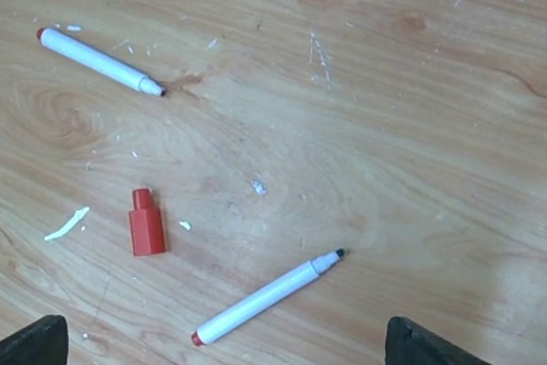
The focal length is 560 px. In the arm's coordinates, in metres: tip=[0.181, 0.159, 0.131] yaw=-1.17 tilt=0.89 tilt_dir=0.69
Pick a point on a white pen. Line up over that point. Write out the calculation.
White pen: at (311, 269)
Spot straight below the gripper: (298, 291)
Gap right in the picture ≈ 0.006 m
Gap up in the picture ≈ 0.009 m
Picture right, in the arm's axes = (cos(yaw), sin(yaw)) = (cos(-1.17), sin(-1.17)) = (0.390, -0.921)
Picture up, in the arm's axes = (-sin(yaw), cos(yaw)) = (0.921, 0.390)
Move = gap right × picture right + gap up × picture up = 0.006 × (0.390, -0.921) + 0.009 × (0.921, 0.390) = (0.011, -0.002) m
Target = tip + move = (0.181, 0.159) + (0.011, -0.002) = (0.192, 0.157) m
Length of the move = √(0.011² + (-0.002)²) = 0.011 m
Already lined up (within 0.02 m)? 0.011 < 0.02, so yes
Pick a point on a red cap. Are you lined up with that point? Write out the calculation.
Red cap: at (145, 222)
Spot straight below the gripper: (298, 291)
Gap right in the picture ≈ -0.078 m
Gap up in the picture ≈ 0.032 m
Picture right, in the arm's axes = (cos(yaw), sin(yaw)) = (cos(-1.17), sin(-1.17)) = (0.390, -0.921)
Picture up, in the arm's axes = (-sin(yaw), cos(yaw)) = (0.921, 0.390)
Move = gap right × picture right + gap up × picture up = -0.078 × (0.390, -0.921) + 0.032 × (0.921, 0.390) = (-0.001, 0.084) m
Target = tip + move = (0.181, 0.159) + (-0.001, 0.084) = (0.180, 0.243) m
Length of the move = √((-0.001)² + 0.084²) = 0.084 m
Lined up (within 0.02 m)? 0.084 ≥ 0.02, so no
